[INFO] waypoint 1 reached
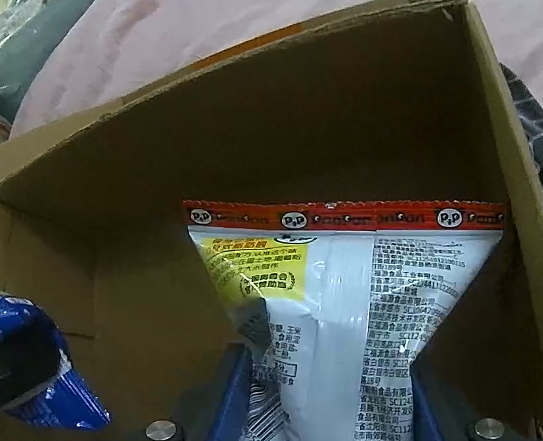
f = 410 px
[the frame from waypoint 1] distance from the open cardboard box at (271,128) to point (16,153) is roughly 191 millimetres
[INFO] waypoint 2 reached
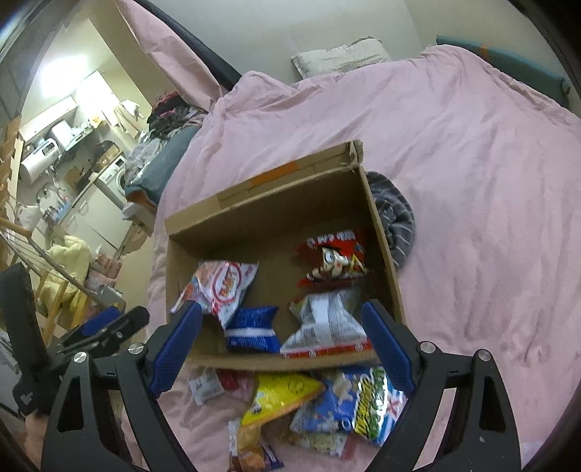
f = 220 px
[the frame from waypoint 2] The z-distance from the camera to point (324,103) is 722 millimetres.
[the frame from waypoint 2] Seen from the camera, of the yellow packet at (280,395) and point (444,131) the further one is point (444,131).
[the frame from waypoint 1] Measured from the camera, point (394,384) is 90 millimetres away.
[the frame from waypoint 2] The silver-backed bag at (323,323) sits 203 millimetres from the camera.
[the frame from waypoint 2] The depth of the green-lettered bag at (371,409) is 161 millimetres.
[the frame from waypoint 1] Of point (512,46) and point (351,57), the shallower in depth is point (351,57).
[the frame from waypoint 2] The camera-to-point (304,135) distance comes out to 636 millimetres.
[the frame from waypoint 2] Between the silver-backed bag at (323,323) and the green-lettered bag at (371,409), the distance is 107 millimetres.
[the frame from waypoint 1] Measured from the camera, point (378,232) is 111 millimetres away.
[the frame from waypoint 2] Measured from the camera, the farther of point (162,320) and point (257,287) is point (162,320).
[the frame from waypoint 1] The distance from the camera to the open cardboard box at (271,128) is 187 millimetres.
